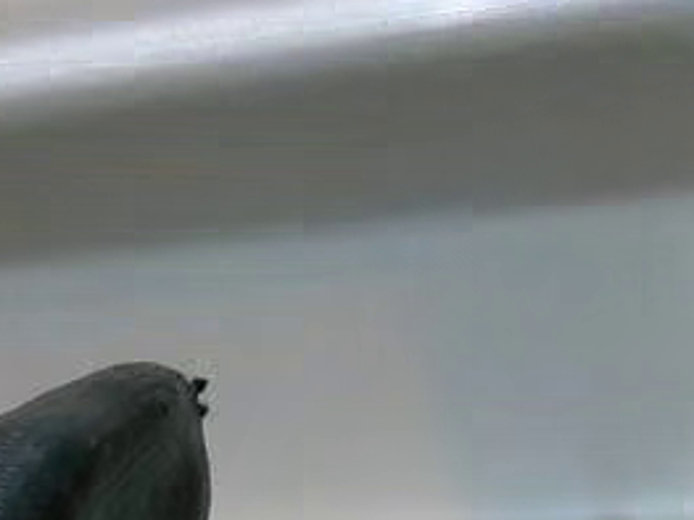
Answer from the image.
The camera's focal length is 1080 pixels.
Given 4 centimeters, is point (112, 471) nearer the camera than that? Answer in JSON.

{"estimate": false}

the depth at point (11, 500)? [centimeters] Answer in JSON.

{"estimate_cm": 7.0}

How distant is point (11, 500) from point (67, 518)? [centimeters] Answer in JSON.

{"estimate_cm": 0.4}

